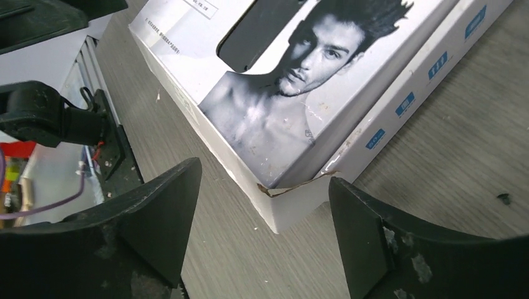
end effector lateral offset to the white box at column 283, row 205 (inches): right: 0.5
